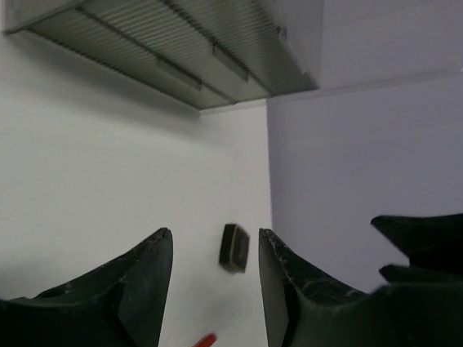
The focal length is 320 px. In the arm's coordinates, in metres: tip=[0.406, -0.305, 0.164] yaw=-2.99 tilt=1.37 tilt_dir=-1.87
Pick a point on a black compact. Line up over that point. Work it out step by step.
Black compact: pixel (233, 247)
Spot straight below the gripper: (17, 241)
Error right in the picture ≈ 0.302 m
Error up in the picture ≈ 0.008 m
Picture right, in the arm's axes = (cos(yaw), sin(yaw)) = (cos(-2.99), sin(-2.99)) = (-0.989, -0.151)
Picture up, in the arm's axes = (-sin(yaw), cos(yaw)) = (0.151, -0.989)
Move = error right * picture right + error up * picture up = 0.302 * (-0.989, -0.151) + 0.008 * (0.151, -0.989) = (-0.297, -0.054) m
Goal = tip + move = (0.406, -0.305) + (-0.297, -0.054) = (0.109, -0.359) m
Distance to move = sqrt((-0.297)^2 + (-0.054)^2) = 0.302 m
Lined up already (within 0.02 m)? 0.302 >= 0.02, so no
